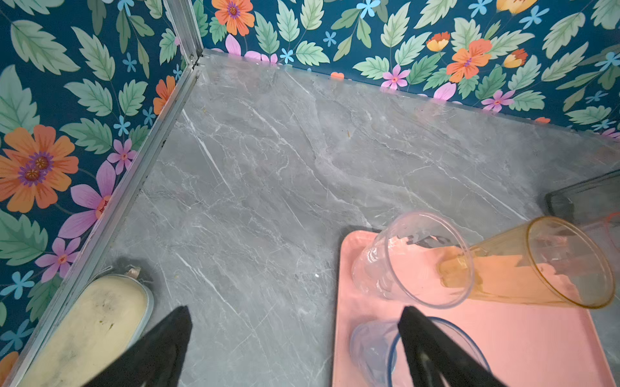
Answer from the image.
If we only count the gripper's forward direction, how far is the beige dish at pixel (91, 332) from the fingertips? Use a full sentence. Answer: Counting only the direction the gripper points, the beige dish at pixel (91, 332) is ahead of the jaw tips by 79 mm.
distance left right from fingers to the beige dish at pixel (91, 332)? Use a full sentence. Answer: The horizontal offset in the image from the tool tip to the beige dish at pixel (91, 332) is 218 mm to the left.
